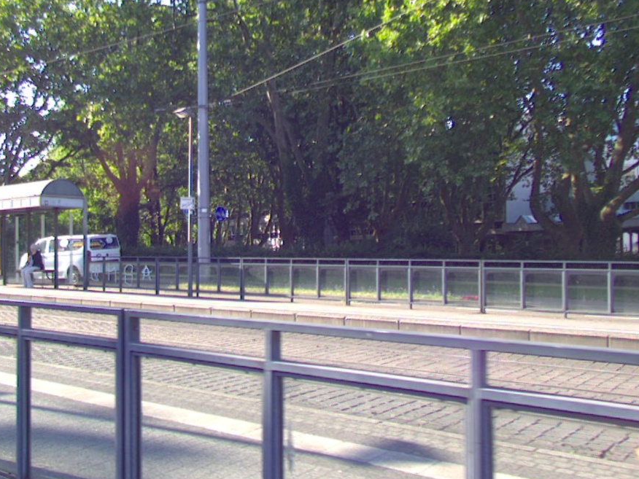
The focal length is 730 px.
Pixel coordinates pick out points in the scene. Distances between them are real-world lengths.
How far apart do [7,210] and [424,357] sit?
13976mm

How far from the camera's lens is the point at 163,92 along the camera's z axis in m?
29.8

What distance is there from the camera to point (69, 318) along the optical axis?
608 inches

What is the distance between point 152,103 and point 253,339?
21195mm

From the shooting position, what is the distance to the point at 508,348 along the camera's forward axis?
36.2 feet

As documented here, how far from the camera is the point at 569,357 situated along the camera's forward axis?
10.4 metres

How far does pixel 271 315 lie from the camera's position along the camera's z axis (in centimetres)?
1323

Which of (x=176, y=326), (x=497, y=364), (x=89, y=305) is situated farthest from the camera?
(x=89, y=305)

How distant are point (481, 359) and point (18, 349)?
21.5 feet

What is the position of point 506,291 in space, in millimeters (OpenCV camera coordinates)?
(6482, 1790, 27289)

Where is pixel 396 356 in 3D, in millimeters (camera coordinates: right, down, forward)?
(1034, 1581, 10497)

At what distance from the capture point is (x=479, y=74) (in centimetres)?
2391

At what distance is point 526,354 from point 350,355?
243cm

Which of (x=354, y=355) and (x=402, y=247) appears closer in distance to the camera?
(x=354, y=355)

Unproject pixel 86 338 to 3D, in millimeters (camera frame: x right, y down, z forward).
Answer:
(-3914, 1631, 11828)

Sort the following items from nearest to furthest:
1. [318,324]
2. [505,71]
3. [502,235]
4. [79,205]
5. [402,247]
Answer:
[318,324], [79,205], [505,71], [402,247], [502,235]

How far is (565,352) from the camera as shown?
1060cm

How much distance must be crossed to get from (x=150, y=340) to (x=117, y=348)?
102cm

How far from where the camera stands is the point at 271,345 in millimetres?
11436

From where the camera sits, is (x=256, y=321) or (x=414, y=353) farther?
(x=256, y=321)

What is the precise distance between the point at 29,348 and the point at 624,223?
87.2 feet

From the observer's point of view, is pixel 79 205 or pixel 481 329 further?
pixel 79 205

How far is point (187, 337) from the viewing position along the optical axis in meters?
12.4
